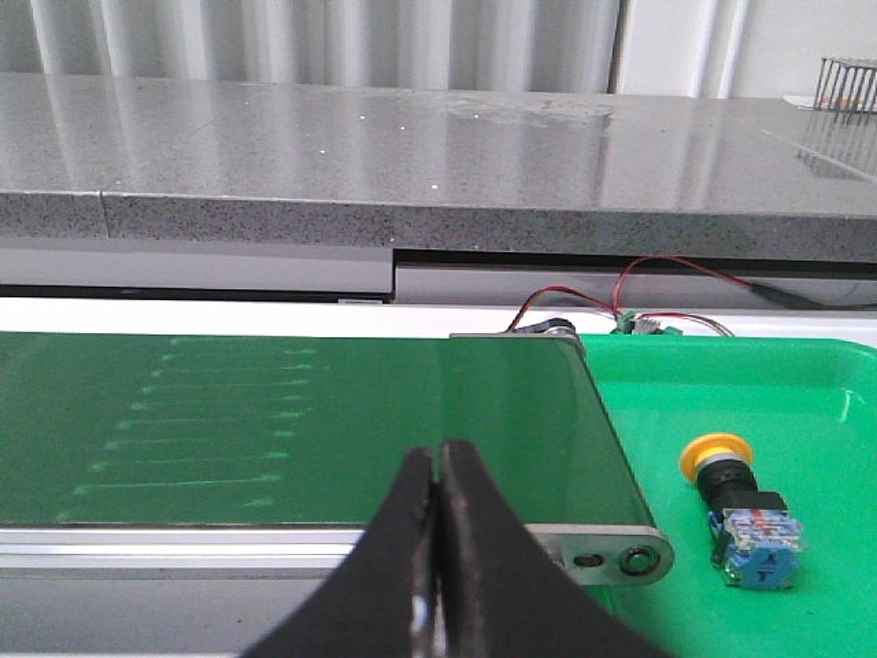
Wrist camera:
* **the green belt seen at (x=315, y=425) sideways correction:** 6.0 cm to the left
* **lateral correction for the button seen at (x=740, y=507):** 14.4 cm to the right
* **in-hand camera vertical offset from the gripper axis to the button seen at (x=740, y=507):** 13.3 cm down
* **lateral correction for the green tray seen at (x=822, y=398):** 26.1 cm to the right
* **gripper advance needed to reach the green belt seen at (x=315, y=425):** 18.0 cm
* **the green tray seen at (x=822, y=398) forward offset from fingertips along the approach axis:** 32.0 cm
